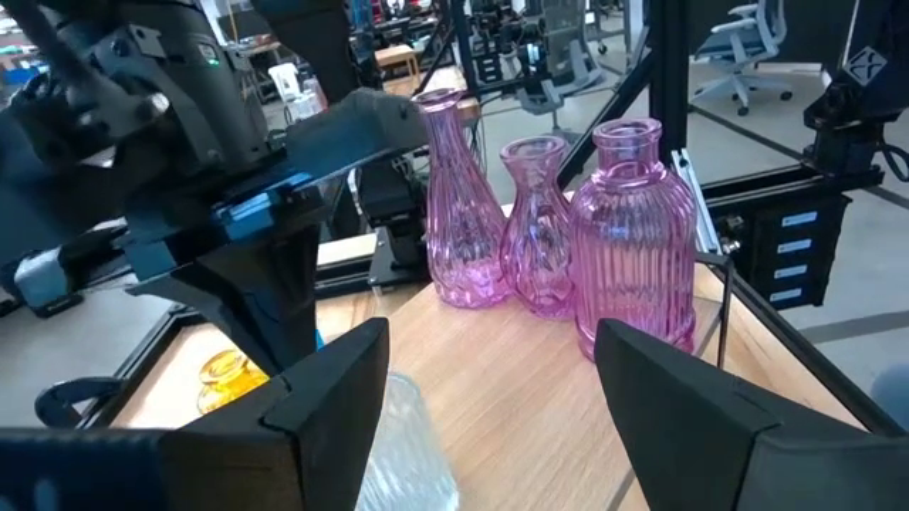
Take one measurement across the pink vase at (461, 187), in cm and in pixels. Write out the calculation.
Actual size ~ 14.7 cm
Edges: (453, 89), (472, 307)
Apparent size = sqrt((472 - 453)**2 + (307 - 89)**2) = 219 px
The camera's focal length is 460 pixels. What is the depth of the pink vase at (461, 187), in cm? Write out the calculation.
Distance = focal length * actual size / apparent size = 460 * 14.7 / 219 = 30.9 cm
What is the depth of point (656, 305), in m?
0.226
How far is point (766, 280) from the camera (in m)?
0.680
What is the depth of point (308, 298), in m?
0.202
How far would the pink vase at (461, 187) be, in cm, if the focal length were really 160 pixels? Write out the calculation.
Distance = focal length * actual size / apparent size = 160 * 14.7 / 219 = 10.7 cm
